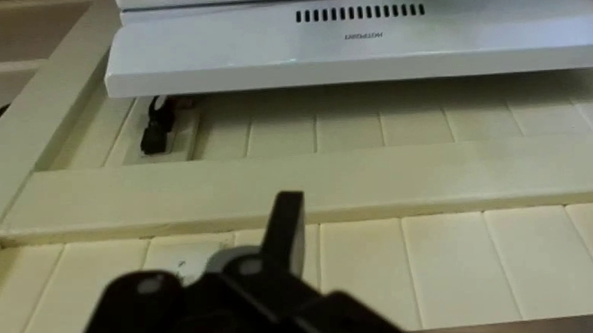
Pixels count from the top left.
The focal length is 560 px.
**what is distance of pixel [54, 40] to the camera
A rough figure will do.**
Roughly 50 in

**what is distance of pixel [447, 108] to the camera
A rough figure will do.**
Roughly 28 in

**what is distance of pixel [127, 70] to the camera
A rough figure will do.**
Roughly 26 in

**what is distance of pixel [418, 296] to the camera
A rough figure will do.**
Roughly 19 in

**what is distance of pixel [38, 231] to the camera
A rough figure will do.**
Roughly 23 in

